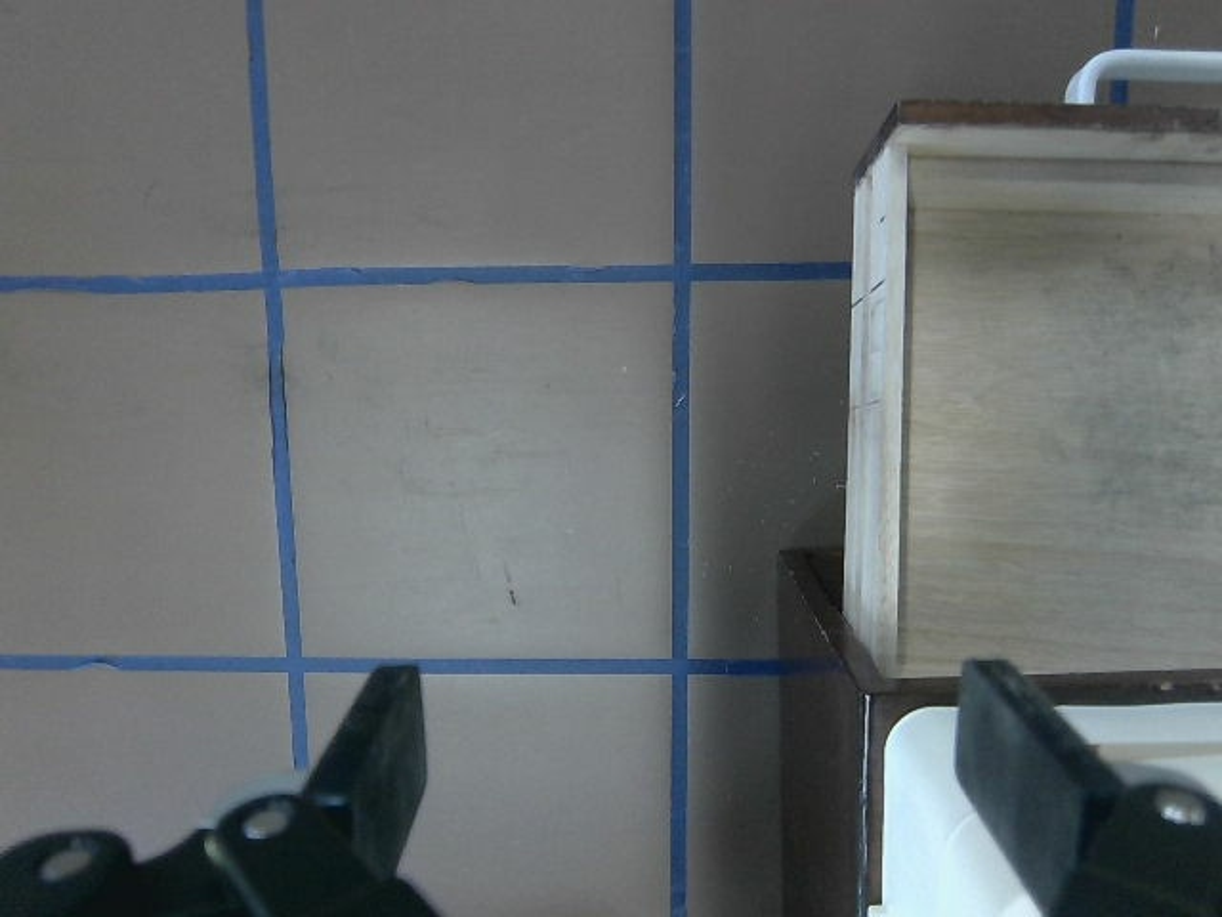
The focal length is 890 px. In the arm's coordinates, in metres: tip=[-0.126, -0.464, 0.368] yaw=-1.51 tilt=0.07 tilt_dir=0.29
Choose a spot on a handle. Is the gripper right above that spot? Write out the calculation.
Handle: at (1114, 65)
Going straight down, the gripper lands at: (671, 439)
Offset right in the picture ≈ 0.181 m
Offset up in the picture ≈ 0.167 m
Picture right, in the arm's axes = (cos(yaw), sin(yaw)) = (cos(-1.51), sin(-1.51)) = (0.061, -0.998)
Picture up, in the arm's axes = (-sin(yaw), cos(yaw)) = (0.998, 0.061)
Move = offset right * picture right + offset up * picture up = 0.181 * (0.061, -0.998) + 0.167 * (0.998, 0.061) = (0.178, -0.170) m
Target = tip + move = (-0.126, -0.464) + (0.178, -0.170) = (0.052, -0.634) m
Distance to move = sqrt(0.178^2 + (-0.170)^2) = 0.246 m
Lined up (within 0.02 m)? 0.246 >= 0.02, so no
